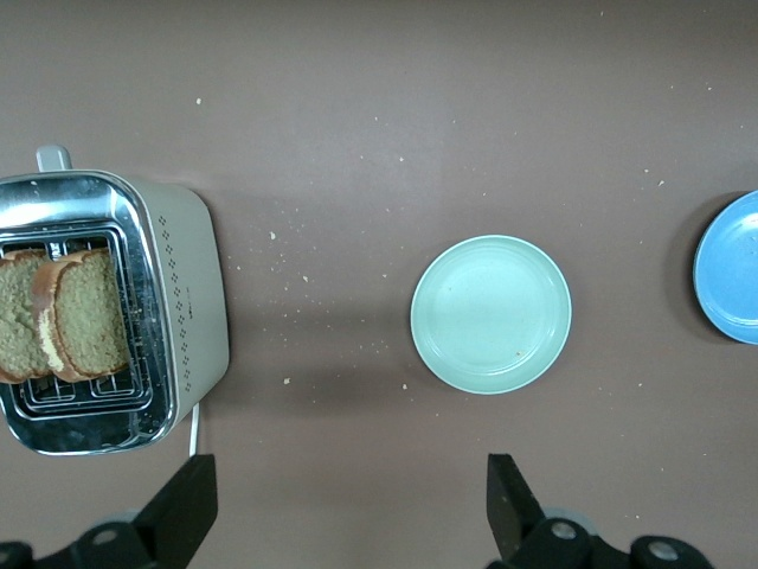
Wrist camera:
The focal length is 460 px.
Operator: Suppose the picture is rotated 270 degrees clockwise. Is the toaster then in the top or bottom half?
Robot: bottom
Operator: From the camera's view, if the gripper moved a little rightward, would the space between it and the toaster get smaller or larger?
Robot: larger
